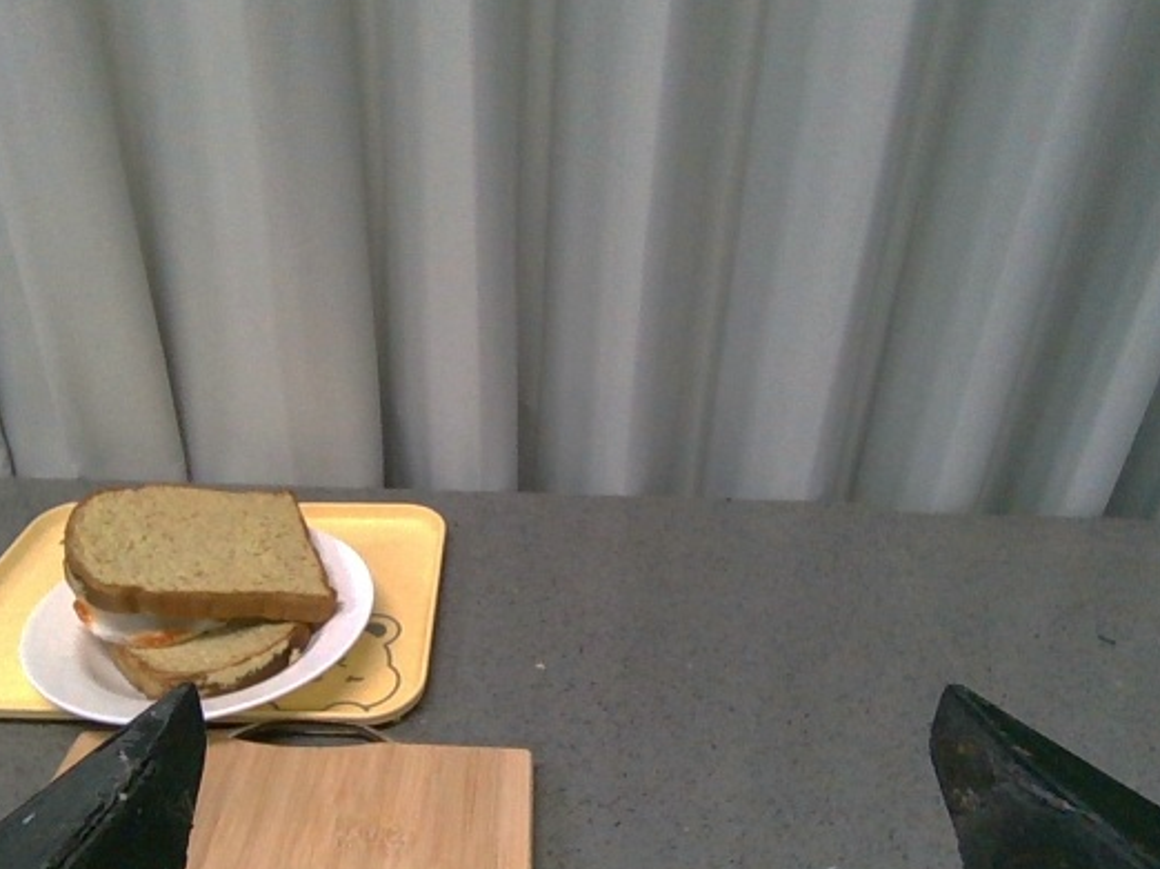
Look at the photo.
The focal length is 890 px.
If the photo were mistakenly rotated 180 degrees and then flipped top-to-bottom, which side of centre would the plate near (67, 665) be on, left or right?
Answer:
Right
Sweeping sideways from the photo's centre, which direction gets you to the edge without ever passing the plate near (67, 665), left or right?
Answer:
Right
